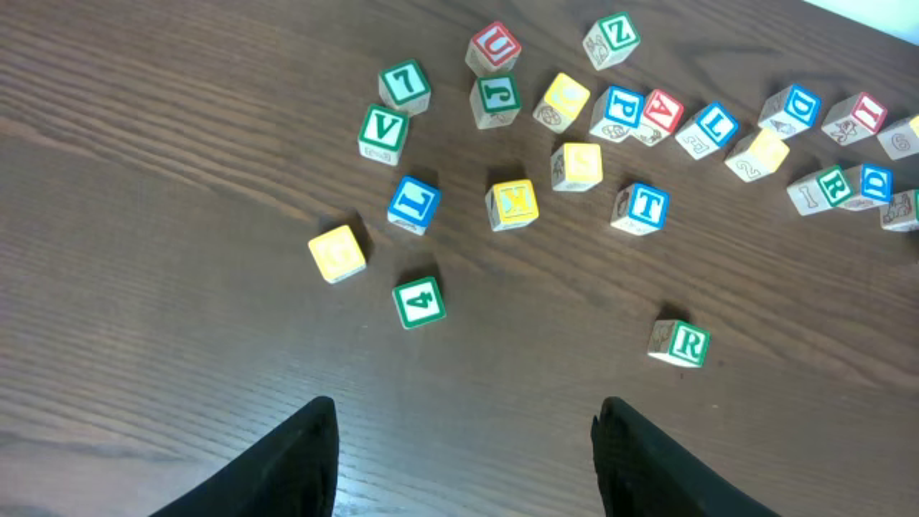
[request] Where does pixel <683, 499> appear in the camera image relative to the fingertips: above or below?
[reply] below
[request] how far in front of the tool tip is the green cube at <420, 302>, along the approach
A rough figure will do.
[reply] 8 inches
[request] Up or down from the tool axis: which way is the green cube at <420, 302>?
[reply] down
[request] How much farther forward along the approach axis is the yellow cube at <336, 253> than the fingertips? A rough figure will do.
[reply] 9 inches
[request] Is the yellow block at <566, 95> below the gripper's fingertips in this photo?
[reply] no
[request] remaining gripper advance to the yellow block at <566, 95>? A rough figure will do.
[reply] 12 inches
